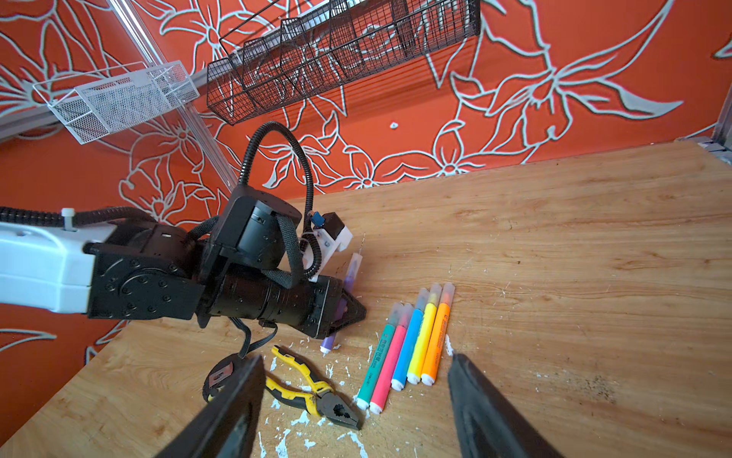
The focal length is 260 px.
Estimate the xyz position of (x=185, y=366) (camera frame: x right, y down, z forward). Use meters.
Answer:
(-0.297, 0.234, 0.442)

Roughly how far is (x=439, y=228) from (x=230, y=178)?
2.517 feet

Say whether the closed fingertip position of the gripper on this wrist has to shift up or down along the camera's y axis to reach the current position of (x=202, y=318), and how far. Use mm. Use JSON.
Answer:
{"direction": "down", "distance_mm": 40}

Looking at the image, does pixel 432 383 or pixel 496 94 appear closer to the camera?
pixel 432 383

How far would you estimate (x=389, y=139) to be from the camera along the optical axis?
0.667 m

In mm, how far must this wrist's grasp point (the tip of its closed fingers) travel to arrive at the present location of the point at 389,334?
268

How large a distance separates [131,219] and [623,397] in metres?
0.483

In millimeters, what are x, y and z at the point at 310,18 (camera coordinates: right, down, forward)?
(-97, -396, 534)

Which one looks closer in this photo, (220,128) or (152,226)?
(152,226)

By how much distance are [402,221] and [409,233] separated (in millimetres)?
48

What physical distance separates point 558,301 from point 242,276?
370 mm

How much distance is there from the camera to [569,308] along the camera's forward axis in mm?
302

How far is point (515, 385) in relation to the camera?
264mm

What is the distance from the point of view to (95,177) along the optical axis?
2.024ft

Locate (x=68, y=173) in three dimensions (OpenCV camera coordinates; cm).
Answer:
(-65.4, -10.1, 57.8)

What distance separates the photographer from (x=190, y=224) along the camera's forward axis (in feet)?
2.669

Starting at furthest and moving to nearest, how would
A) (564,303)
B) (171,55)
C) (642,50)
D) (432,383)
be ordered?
(171,55) → (642,50) → (564,303) → (432,383)

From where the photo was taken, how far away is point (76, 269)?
0.191 m

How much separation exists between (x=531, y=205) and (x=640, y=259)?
15.8cm

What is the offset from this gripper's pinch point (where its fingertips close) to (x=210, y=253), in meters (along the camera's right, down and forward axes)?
(-0.133, -0.023, 0.139)

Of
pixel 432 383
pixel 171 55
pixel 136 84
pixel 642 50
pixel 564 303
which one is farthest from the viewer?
pixel 171 55

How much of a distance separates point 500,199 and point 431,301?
0.264 m

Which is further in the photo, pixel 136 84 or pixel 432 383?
pixel 136 84

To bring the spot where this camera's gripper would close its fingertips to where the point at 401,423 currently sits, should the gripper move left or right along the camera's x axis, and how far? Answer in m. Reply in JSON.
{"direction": "right", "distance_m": 0.048}

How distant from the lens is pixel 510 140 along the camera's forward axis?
1.881ft

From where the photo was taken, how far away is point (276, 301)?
280 millimetres

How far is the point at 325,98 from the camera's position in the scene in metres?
0.663
